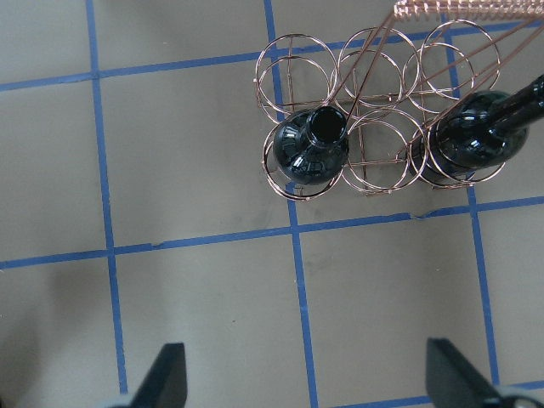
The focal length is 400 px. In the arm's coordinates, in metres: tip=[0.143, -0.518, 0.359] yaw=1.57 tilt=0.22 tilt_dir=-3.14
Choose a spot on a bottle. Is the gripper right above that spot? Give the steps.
Bottle: pixel (310, 139)
Where the gripper would land: (285, 277)
Gap right in the picture ≈ 0.015 m
Gap up in the picture ≈ 0.114 m
Picture right, in the arm's axes = (cos(yaw), sin(yaw)) = (cos(1.57), sin(1.57)) = (0.001, 1.000)
Picture up, in the arm's axes = (-sin(yaw), cos(yaw)) = (-1.000, 0.001)
Move = gap right * picture right + gap up * picture up = 0.015 * (0.001, 1.000) + 0.114 * (-1.000, 0.001) = (-0.114, 0.015) m
Target = tip + move = (0.143, -0.518) + (-0.114, 0.015) = (0.029, -0.503) m
Length of the move = sqrt((-0.114)^2 + 0.015^2) = 0.115 m
Lined up (within 0.02 m)? 0.115 >= 0.02, so no
